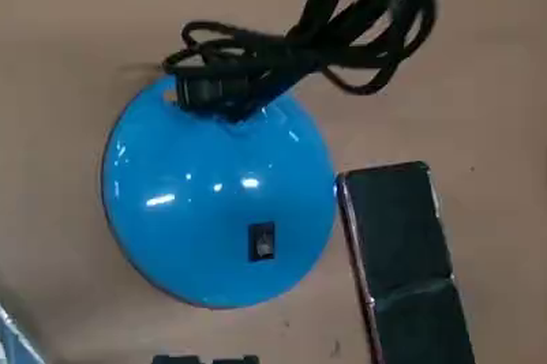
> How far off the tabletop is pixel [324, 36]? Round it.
5 inches.
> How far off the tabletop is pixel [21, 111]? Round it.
0 inches.
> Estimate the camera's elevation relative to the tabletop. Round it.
11 inches.
